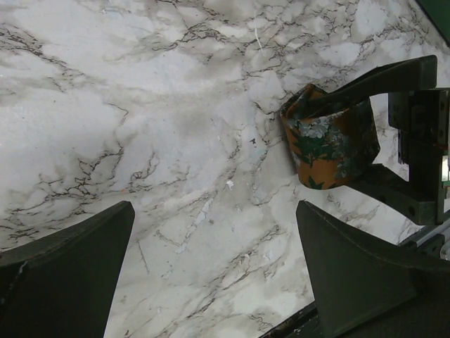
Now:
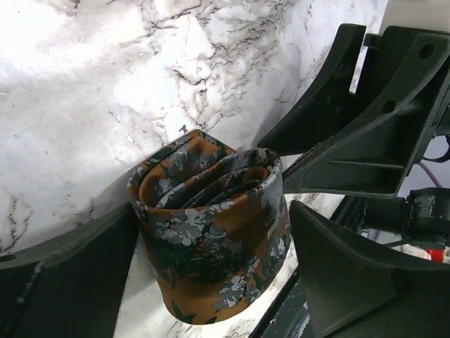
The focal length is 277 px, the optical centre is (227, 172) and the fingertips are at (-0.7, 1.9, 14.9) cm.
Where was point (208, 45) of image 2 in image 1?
[281, 90]
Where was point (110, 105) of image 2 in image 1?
[212, 115]
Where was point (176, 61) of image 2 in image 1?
[257, 97]
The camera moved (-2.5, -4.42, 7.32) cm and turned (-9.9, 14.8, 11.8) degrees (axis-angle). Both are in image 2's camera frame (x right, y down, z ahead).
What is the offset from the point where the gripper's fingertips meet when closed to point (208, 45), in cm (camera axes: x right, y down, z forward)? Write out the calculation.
Same point in image 1: (281, 90)
Lens distortion: small
Corrected for the turn = (281, 90) rotated by (9.9, -14.8, -11.8) degrees = (186, 33)
Shift in x = 186 − 208 = -22 px
Pixels from centre = 186 − 227 = -41 px
Depth = (focal length × move right − pixels from centre × move ahead) / shift = (277 × (-2.5) − (-41) × 7.32) / (-22) = (-692.5 − (-300.12)) / (-22) = -392.38 / (-22) = 17.8 cm
Right of the camera = (x − centre x) × depth / focal length = (208 − 227) × 17.8 / 277 = -1.2 cm
Down from the camera = (y − centre y) × depth / focal length = (45 − 172) × 17.8 / 277 = -8.2 cm
Offset = (right, down, depth) − fingertips = (-1.2, -8.2, 17.8) − (-0.7, 1.9, 14.9) = (-0.5, -10.1, 2.9) cm
If I closed now, would that point be between the fingertips? no
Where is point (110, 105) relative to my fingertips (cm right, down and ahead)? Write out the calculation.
Same point in image 1: (212, 115)
Lens distortion: small
Corrected for the turn = (212, 115) rotated by (9.9, -14.8, -11.8) degrees = (117, 71)
Shift in y = 71 − 105 = -34 px
Pixels from centre = 71 − 172 = -101 px
Depth = (focal length × move down − pixels from centre × move ahead) / shift = (277 × (-4.42) − (-101) × 7.32) / (-34) = (-1224.34 − (-739.32)) / (-34) = -485.02 / (-34) = 14.3 cm
Right of the camera = (x − centre x) × depth / focal length = (110 − 227) × 14.3 / 277 = -6.0 cm
Down from the camera = (y − centre y) × depth / focal length = (105 − 172) × 14.3 / 277 = -3.5 cm
Offset = (right, down, depth) − fingertips = (-6.0, -3.5, 14.3) − (-0.7, 1.9, 14.9) = (-5.3, -5.4, -0.6) cm
If I closed now, would that point be between the fingertips? no
